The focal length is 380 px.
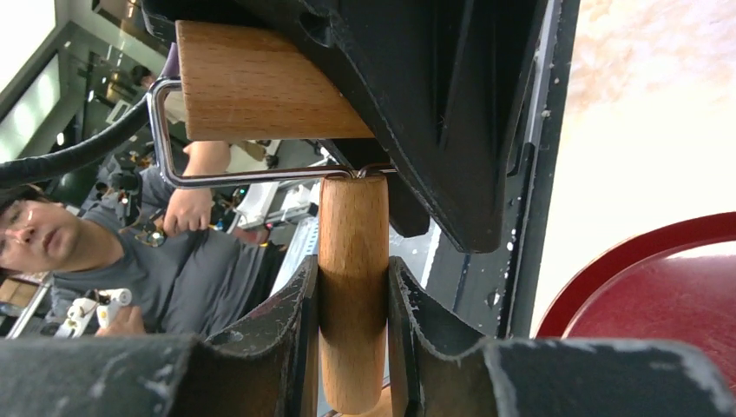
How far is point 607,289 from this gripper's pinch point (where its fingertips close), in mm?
290

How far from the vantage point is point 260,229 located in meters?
1.083

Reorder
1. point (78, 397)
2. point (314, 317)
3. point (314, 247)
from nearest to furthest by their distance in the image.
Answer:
1. point (78, 397)
2. point (314, 317)
3. point (314, 247)

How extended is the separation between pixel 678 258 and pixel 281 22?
14.08 inches

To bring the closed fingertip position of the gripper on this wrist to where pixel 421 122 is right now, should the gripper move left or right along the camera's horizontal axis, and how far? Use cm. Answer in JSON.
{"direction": "right", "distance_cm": 1.8}

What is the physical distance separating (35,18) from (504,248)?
4826 mm

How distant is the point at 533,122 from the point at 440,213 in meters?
0.443

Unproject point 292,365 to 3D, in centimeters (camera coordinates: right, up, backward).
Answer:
(-1.4, -2.9, -7.0)

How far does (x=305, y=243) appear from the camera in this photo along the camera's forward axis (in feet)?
2.765

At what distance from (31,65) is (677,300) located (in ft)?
16.121

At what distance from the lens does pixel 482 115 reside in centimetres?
11.5

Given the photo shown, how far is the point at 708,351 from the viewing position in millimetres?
265

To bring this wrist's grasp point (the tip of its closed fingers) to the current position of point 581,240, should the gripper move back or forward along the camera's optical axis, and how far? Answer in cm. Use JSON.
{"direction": "forward", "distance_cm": 22.6}

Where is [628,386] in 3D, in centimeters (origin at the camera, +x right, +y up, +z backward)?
(2.2, -1.5, -3.2)

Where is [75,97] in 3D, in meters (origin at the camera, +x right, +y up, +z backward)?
(-2.944, 1.138, -3.721)

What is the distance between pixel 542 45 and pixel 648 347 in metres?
0.614

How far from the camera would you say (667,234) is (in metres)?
0.301

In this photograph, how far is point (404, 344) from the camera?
0.082 metres

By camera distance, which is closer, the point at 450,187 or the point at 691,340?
the point at 450,187

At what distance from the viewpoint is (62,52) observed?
3643mm

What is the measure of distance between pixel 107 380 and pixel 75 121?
4821 mm

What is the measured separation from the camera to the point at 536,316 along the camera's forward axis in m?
0.375

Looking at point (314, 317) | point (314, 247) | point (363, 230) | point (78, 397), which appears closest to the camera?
point (78, 397)

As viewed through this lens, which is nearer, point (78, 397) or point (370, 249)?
point (78, 397)

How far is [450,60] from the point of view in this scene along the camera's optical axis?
0.334ft

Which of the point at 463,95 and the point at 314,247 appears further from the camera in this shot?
the point at 314,247

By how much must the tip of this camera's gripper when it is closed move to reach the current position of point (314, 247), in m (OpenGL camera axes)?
(-0.110, -0.056, -0.650)
